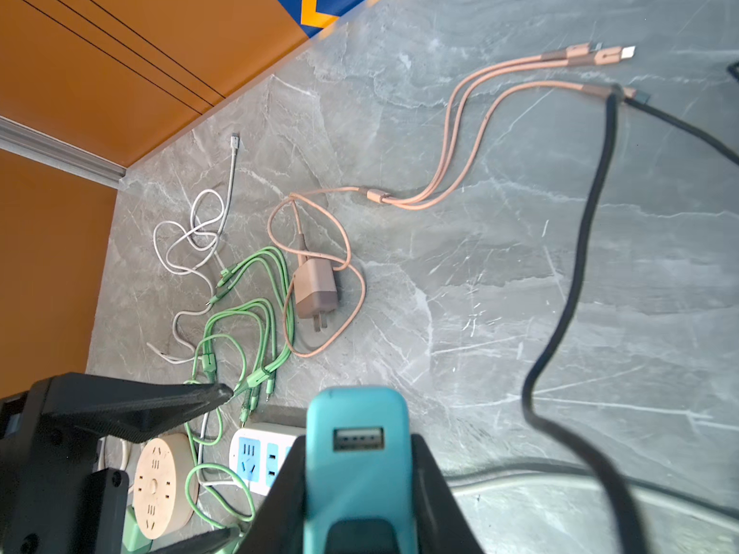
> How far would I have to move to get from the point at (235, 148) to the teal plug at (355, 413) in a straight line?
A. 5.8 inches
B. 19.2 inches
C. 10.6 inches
B
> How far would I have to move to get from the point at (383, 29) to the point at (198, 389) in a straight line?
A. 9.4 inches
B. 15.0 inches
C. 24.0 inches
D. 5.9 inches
B
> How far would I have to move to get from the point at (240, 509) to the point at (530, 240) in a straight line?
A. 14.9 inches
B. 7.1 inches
A
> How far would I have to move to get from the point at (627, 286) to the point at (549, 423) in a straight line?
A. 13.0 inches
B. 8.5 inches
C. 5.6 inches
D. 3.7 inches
D
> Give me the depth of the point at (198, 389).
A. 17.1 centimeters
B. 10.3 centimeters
A
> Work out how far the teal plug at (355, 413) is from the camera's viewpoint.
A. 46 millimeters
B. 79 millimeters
B
